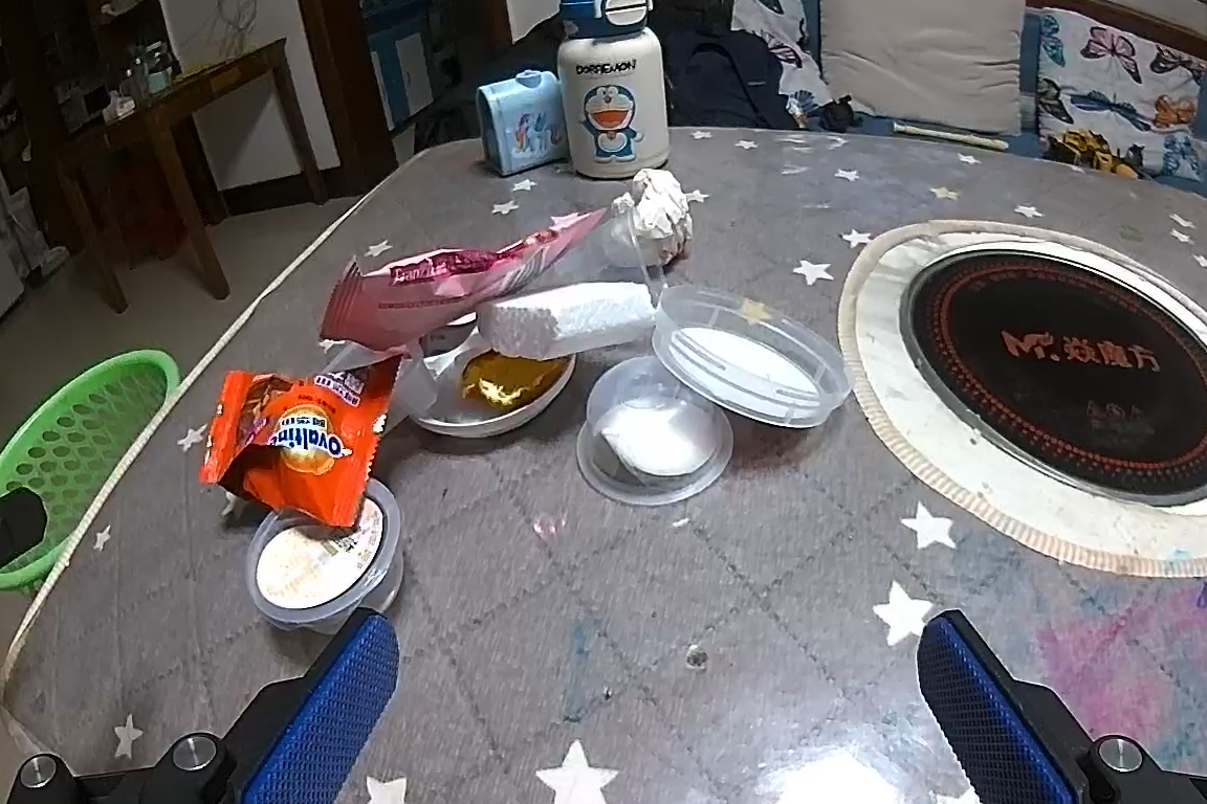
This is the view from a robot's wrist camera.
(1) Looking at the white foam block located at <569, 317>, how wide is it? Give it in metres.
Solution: 0.028
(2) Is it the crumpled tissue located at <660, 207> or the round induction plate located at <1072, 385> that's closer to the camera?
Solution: round induction plate
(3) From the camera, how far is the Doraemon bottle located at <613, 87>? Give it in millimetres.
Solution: 454
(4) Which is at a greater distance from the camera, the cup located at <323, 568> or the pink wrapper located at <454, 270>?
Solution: pink wrapper
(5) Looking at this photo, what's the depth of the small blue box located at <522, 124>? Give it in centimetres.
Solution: 51.8
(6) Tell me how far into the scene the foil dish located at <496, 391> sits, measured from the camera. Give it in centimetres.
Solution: 28.4
